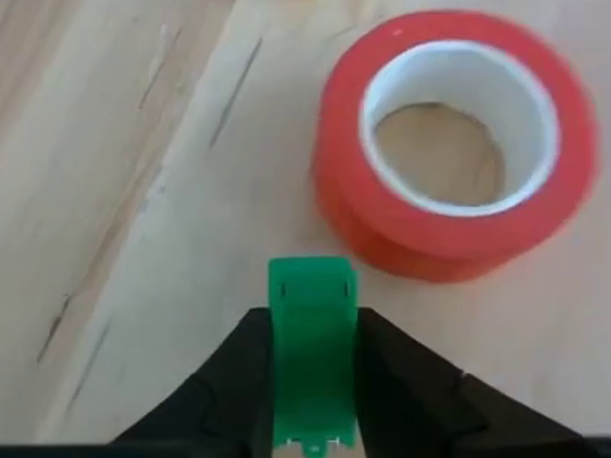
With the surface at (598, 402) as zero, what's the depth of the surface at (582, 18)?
1.3 in
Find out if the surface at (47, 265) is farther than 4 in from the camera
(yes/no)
yes
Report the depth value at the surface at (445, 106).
5.8 in
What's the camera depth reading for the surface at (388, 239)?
4.4 in
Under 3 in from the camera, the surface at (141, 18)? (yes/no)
no
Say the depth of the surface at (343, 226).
4.9 in
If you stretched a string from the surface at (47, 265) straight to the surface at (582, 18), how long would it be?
6.4 in
